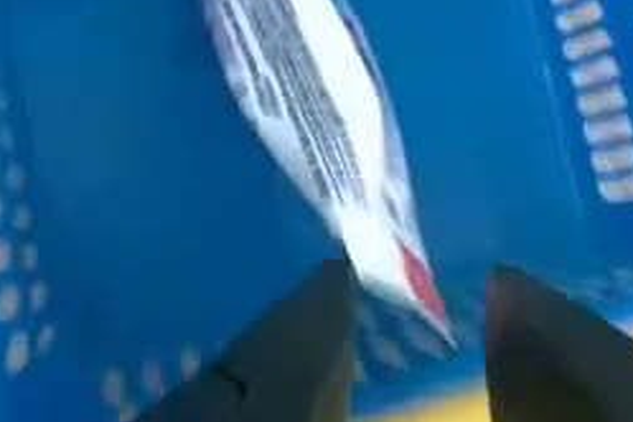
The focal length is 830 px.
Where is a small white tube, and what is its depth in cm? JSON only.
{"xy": [301, 85], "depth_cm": 14.6}
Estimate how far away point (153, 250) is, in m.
0.168
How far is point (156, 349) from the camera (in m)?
0.164
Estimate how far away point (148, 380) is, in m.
0.157
